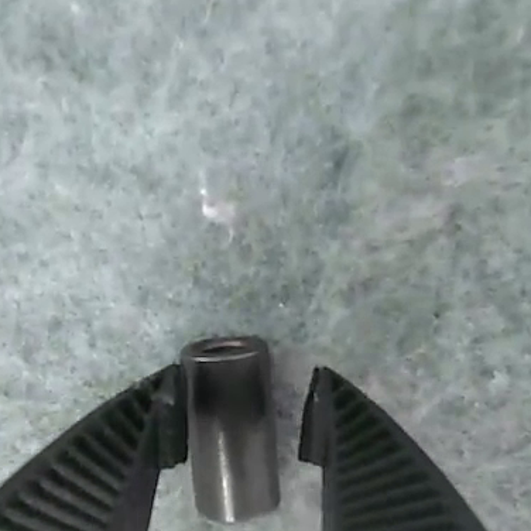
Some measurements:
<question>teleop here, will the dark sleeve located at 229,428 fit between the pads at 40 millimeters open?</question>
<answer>yes</answer>
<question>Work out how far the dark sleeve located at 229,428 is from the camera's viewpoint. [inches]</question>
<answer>4.7 inches</answer>
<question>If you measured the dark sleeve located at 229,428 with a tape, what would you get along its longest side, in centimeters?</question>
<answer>3.5 centimeters</answer>
